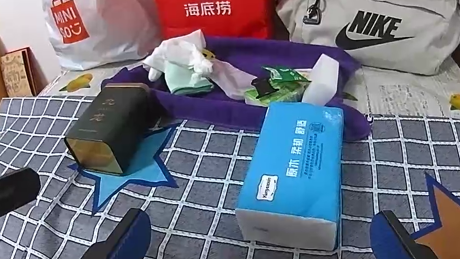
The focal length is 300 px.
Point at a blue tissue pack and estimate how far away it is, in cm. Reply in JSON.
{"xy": [291, 191], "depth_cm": 25.4}
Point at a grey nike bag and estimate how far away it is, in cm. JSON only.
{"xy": [388, 24], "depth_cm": 47.0}
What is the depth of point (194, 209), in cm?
31.3
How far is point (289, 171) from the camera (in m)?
0.271
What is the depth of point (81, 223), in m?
0.291
